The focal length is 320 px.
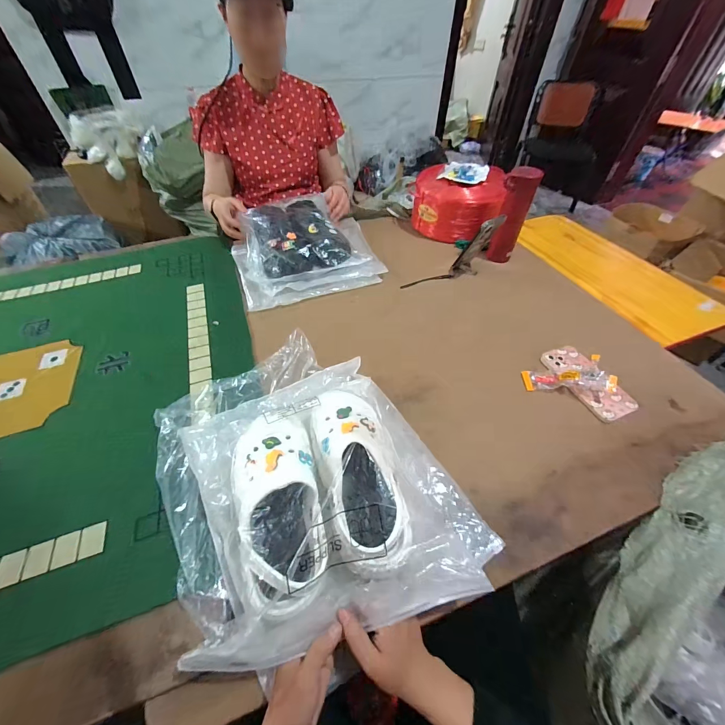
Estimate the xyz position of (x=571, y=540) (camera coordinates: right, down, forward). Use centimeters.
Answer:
(28.2, 24.0, 42.9)

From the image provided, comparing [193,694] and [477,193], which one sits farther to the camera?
[477,193]

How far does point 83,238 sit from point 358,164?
161.3 centimetres

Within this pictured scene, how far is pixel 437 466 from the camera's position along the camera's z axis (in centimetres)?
48.3

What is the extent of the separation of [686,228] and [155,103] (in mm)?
2661

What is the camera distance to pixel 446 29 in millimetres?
1798

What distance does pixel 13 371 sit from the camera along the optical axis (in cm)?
57.3

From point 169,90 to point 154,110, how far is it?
138mm

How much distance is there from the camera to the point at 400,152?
81.79 inches

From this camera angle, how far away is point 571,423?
0.540m

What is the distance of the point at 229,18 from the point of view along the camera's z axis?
74.9 cm

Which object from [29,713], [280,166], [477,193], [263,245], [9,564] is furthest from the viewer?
[280,166]

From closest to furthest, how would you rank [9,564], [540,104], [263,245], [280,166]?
1. [9,564]
2. [263,245]
3. [280,166]
4. [540,104]

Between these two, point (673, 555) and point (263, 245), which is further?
point (263, 245)

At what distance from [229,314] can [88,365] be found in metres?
0.273

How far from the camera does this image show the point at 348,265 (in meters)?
0.780

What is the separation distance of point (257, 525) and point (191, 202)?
1685mm

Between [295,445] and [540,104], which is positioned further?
[540,104]

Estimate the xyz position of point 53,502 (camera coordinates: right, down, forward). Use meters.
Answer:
(-0.499, 0.226, 0.513)

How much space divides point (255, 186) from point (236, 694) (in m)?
1.118

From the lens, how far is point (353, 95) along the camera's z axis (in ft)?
6.305

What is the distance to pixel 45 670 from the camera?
1.077 ft

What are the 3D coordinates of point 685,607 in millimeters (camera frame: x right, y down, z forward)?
(384, 290, 377)
